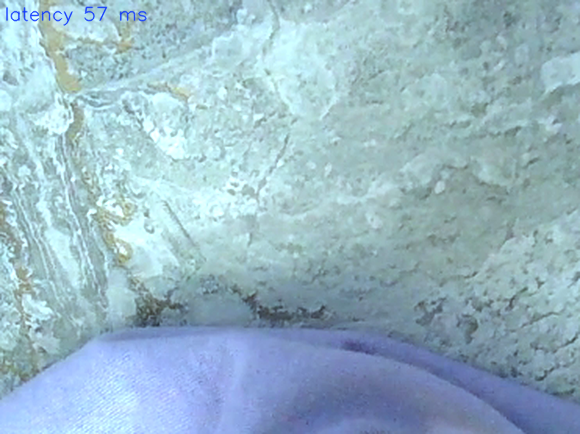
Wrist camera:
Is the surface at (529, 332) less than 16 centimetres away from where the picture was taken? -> Yes.
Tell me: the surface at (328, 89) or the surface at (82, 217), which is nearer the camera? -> surface at (328, 89)
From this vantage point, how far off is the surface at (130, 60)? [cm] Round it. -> 12
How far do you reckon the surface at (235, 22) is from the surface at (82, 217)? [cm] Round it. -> 5
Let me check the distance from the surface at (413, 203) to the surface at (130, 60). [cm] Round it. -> 6
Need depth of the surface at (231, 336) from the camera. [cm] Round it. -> 12
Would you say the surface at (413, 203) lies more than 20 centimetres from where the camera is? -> No.
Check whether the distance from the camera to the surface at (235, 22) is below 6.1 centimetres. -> No.
